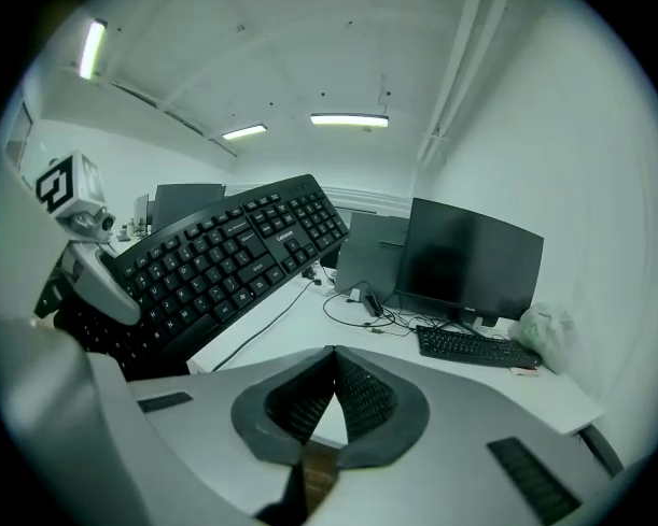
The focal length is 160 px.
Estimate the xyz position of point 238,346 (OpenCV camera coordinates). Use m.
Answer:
(-0.199, 0.183, 0.307)

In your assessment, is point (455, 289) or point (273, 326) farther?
point (455, 289)

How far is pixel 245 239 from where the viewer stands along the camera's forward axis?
0.187 meters

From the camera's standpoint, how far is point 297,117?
2.769 meters

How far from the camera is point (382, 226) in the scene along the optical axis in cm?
83.4

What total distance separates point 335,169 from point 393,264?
3141mm

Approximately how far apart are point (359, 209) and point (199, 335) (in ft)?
11.402

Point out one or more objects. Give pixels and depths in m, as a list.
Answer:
- keyboard (220, 264): 0.165 m

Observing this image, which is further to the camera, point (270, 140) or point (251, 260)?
point (270, 140)

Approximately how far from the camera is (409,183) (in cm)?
276.1

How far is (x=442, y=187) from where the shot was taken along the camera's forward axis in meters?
2.174

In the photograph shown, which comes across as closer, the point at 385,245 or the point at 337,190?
the point at 385,245

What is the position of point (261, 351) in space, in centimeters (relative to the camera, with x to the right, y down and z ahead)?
(-14.9, 19.2, 31.5)

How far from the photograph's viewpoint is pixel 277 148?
3.277 m

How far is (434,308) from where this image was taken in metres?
0.603

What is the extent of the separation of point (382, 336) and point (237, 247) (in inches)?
17.98

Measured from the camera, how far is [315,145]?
3.042 meters

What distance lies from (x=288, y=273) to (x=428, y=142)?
10.295 ft
